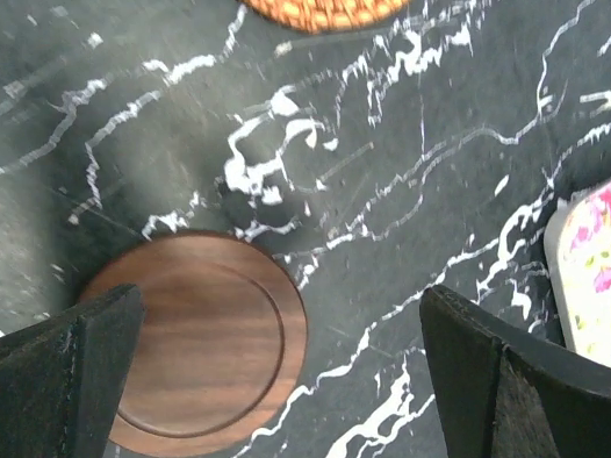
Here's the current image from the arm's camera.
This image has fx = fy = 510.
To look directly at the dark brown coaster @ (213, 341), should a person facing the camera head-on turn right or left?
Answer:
right
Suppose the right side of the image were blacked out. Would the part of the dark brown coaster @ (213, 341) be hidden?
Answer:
no
